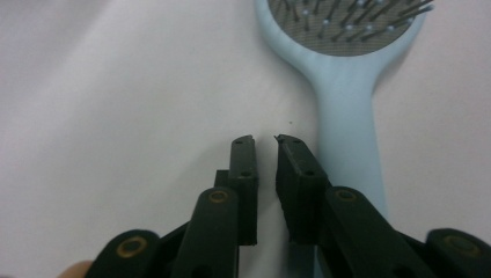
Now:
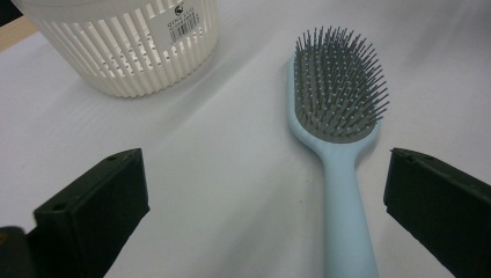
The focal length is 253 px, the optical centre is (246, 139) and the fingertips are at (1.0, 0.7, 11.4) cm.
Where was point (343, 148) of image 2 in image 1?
[353, 65]
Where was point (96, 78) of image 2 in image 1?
out of view
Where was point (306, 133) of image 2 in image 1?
[286, 40]
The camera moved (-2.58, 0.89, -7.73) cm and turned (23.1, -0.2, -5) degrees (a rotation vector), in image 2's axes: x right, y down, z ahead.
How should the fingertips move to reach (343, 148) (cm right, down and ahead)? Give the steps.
Match in image 1: (353, 65)
Lens distortion: small
With the camera's turn undone = (353, 65) rotated by (-23.1, 0.2, 5) degrees = (353, 178)
Disparity in y = 178 − 148 = 30 px
Pixels from centre = 178 − 139 = 39 px
Depth = (focal length × move down − pixels from centre × move ahead) / disparity = (253 × 0.89 − 39 × (-7.73)) / 30 = (225.17 − (-301.47)) / 30 = 526.64 / 30 = 17.6 cm
Right of the camera = (x − centre x) × depth / focal length = (343 − 246) × 17.6 / 253 = 6.7 cm
Down from the camera = (y − centre y) × depth / focal length = (148 − 139) × 17.6 / 253 = 0.6 cm
From the fingertips = (right, down, depth) − fingertips = (6.7, 0.6, 17.6) − (1.0, 0.7, 11.4) = (5.7, -0.1, 6.2) cm
If I closed now, would that point be between the fingertips? no
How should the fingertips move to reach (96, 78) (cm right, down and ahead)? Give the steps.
Match in image 1: out of view, so can't triangulate
Depth ≈ 21.0 cm
Right of the camera = (x − centre x) × depth / focal length = (96 − 246) × 21.0 / 253 = -12.5 cm
Down from the camera = (y − centre y) × depth / focal length = (78 − 139) × 21.0 / 253 = -5.1 cm
From the fingertips = (right, down, depth) − fingertips = (-12.5, -5.1, 21.0) − (1.0, 0.7, 11.4) = (-13.5, -5.8, 9.6) cm
If I closed now, would that point be between the fingertips? no
